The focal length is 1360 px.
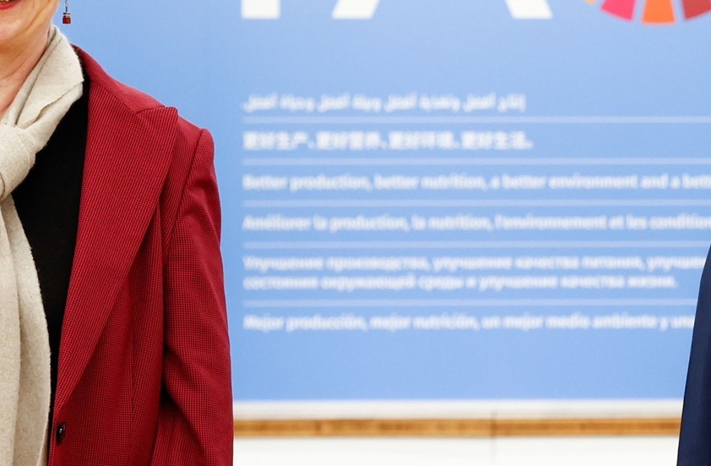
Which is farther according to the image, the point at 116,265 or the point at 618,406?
the point at 618,406

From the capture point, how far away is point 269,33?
134 inches

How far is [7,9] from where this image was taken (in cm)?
174

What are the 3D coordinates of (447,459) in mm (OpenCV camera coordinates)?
(229, 560, 3391)

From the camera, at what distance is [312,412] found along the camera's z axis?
134 inches

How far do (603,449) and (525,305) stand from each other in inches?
16.1

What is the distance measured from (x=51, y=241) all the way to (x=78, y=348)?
16 cm

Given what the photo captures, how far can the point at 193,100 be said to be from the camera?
3.43 meters

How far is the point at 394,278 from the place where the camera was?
339cm

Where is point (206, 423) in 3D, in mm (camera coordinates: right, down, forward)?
(-188, 241, 1763)

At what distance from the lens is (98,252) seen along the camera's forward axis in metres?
1.71

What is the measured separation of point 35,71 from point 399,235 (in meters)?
1.66

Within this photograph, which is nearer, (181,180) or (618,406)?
(181,180)

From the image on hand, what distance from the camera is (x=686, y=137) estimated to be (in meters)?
3.33

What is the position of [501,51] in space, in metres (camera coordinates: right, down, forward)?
(0.36, -0.45, 3.36)

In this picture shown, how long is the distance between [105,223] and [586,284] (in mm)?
1855

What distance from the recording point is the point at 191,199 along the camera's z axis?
1808mm

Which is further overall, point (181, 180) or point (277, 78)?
point (277, 78)

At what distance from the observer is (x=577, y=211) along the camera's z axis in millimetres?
3337

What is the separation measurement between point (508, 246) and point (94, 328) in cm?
180

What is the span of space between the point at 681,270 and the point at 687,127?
1.17ft
